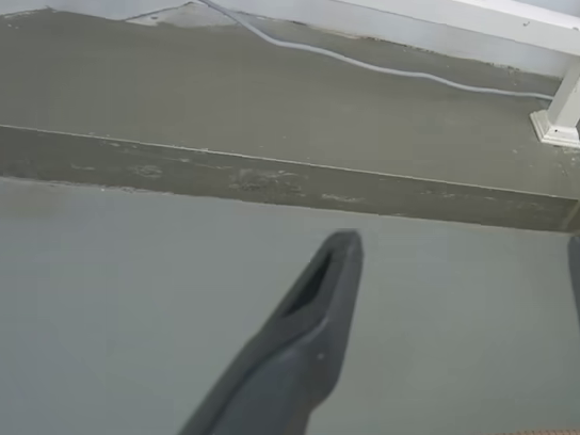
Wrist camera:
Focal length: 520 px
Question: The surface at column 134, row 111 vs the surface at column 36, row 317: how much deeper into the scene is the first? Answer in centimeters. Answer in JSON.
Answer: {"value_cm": 10.2}

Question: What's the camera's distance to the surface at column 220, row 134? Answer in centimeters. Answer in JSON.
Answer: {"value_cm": 67.3}

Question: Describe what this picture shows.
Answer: A dark gripper finger is in front of a scuffed grey-brown ledge, with a cable and part of a white railing at the top.

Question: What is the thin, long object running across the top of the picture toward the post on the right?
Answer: A white cable

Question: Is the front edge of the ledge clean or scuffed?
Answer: Scuffed

